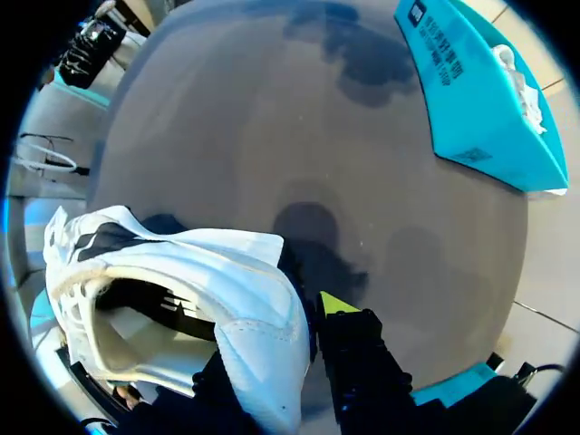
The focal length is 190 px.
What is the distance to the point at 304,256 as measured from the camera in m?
0.20

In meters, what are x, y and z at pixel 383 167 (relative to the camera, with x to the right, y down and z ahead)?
(0.089, -0.062, 0.192)

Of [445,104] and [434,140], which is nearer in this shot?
[445,104]

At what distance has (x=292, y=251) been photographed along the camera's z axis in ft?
0.65

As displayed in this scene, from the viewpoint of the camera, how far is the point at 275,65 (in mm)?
189

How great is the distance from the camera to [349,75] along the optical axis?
18.7 cm

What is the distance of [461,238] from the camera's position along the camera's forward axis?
0.19 meters

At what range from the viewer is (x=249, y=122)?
19.3cm

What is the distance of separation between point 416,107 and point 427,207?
13.5 centimetres

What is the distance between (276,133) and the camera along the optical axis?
19.3cm

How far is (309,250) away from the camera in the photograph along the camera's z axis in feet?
0.65

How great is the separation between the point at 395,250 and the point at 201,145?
0.853ft

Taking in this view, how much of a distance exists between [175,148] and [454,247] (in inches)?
15.46

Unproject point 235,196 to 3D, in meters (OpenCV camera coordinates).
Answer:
(-0.074, -0.029, 0.197)

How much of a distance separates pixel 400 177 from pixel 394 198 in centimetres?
2.6

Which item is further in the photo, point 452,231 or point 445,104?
point 452,231

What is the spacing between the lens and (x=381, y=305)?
0.20 m

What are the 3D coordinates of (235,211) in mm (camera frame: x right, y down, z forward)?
(-74, -12, 198)

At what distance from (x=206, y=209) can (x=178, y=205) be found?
44 millimetres

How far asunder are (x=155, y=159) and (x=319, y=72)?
25.0cm
